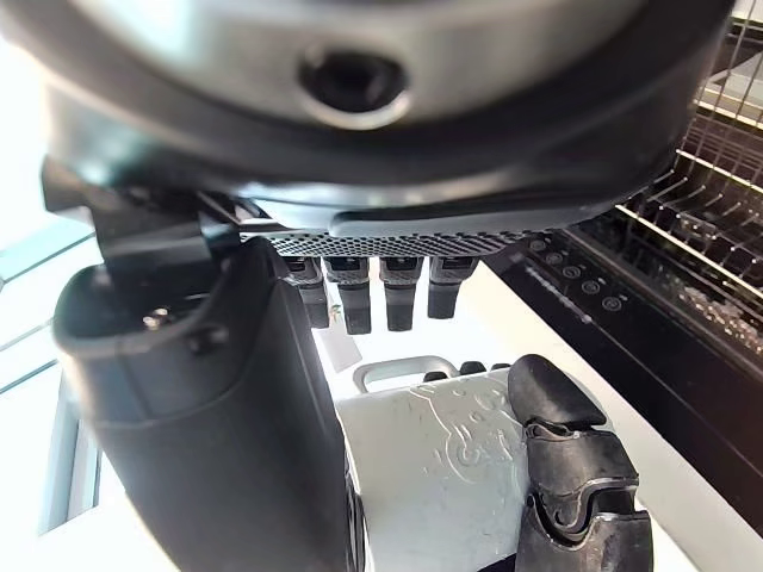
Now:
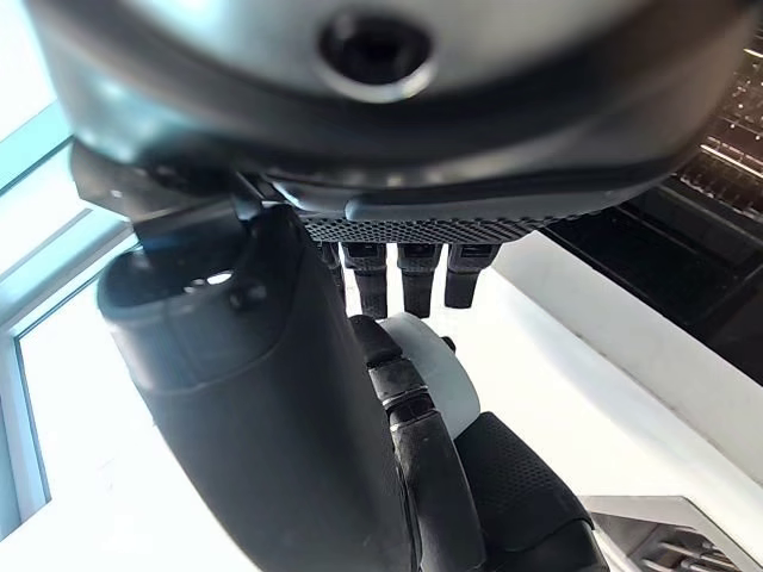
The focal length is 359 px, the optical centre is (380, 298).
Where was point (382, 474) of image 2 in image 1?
on the gripper
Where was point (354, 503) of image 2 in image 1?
on the gripper
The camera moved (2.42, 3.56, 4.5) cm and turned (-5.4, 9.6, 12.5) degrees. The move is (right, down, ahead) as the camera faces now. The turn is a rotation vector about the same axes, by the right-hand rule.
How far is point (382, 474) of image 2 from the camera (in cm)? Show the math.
Same point in image 1: it moves with the camera, so can't triangulate
Estimated depth ~ 7.6 cm
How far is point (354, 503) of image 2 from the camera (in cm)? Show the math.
Same point in image 1: it moves with the camera, so can't triangulate
Estimated depth ~ 7.0 cm
